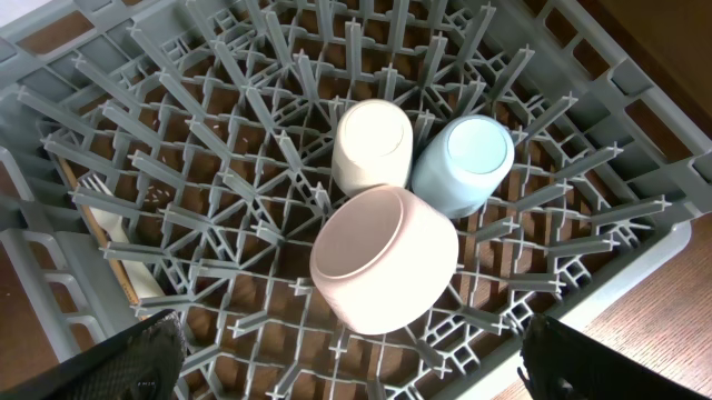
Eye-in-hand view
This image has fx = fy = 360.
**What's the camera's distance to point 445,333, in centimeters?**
33.1 centimeters

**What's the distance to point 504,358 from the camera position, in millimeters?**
318 millimeters

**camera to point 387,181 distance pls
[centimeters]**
28.3 centimeters

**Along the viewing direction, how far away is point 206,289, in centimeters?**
33.7 centimeters

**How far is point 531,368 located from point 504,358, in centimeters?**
26.2 centimeters

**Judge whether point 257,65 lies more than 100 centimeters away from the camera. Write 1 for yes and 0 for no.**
0

